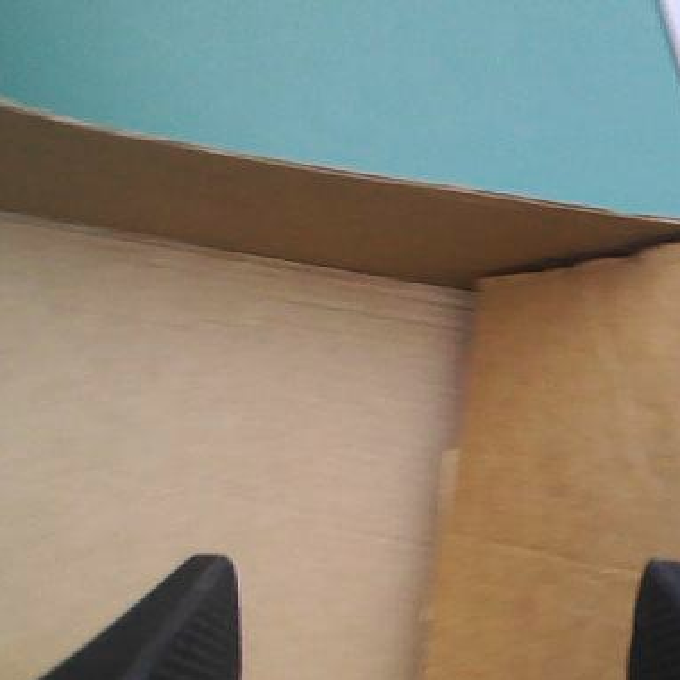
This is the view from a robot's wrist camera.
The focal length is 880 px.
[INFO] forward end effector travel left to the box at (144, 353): 0.206 metres.
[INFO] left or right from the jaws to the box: Left.
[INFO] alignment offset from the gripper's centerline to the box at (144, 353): Left 0.105 metres, down 0.030 metres.
